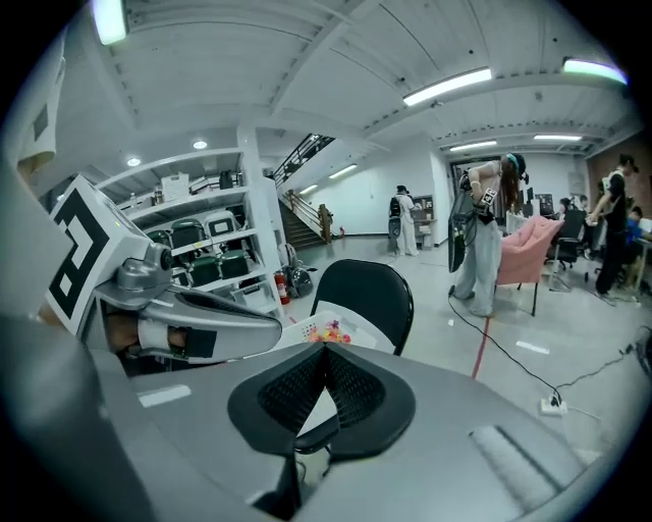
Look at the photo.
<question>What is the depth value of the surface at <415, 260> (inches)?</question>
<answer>108.5 inches</answer>
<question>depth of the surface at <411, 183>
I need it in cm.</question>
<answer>330.6 centimeters</answer>
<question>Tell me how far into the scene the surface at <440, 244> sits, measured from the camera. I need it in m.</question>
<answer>3.398 meters</answer>
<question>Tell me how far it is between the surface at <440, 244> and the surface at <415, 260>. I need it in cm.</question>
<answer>143.4 centimeters</answer>
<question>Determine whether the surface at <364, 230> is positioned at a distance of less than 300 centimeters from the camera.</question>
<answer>No</answer>
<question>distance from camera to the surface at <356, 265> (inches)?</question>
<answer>21.3 inches</answer>
